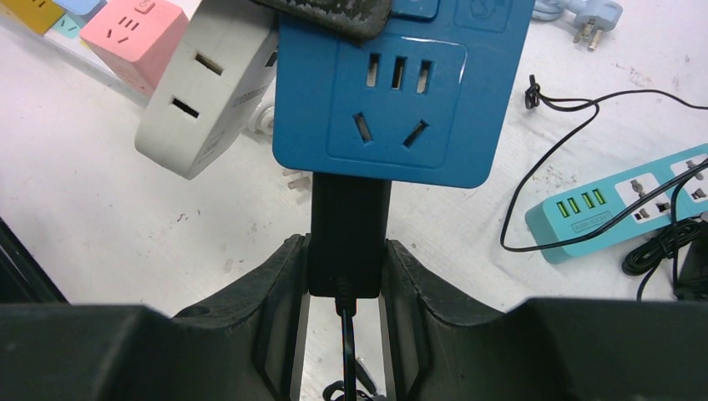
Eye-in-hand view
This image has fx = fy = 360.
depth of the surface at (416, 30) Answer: approximately 3.3 in
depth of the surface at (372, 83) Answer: approximately 3.6 in
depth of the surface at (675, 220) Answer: approximately 10.5 in
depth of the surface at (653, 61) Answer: approximately 13.8 in
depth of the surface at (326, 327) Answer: approximately 11.1 in
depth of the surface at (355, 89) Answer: approximately 3.5 in
